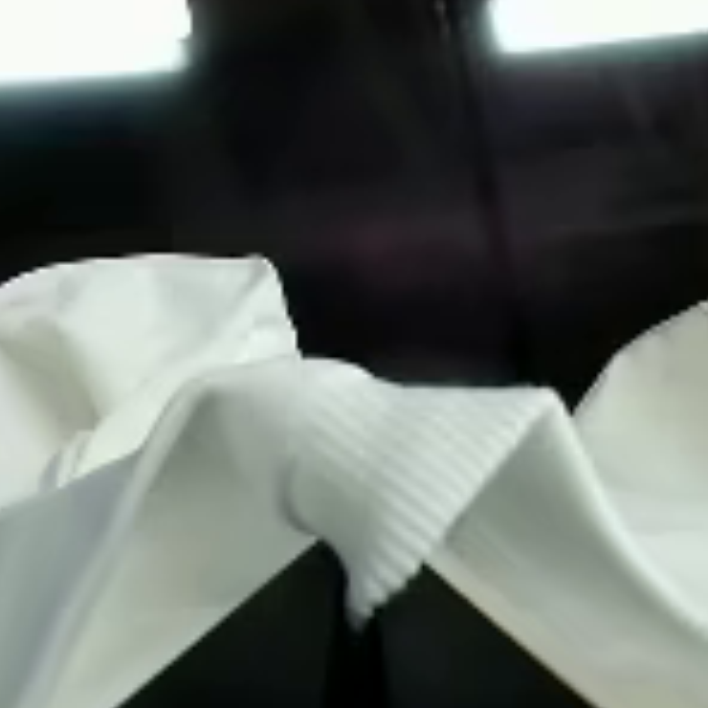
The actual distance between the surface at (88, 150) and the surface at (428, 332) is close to 0.17 m.
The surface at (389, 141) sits 0.50 m from the camera.
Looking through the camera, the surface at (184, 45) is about 0.45 m away.
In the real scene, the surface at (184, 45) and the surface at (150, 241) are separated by 0.08 m, point to point.
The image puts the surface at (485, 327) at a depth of 0.52 m.
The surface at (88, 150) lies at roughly 0.43 m from the camera.
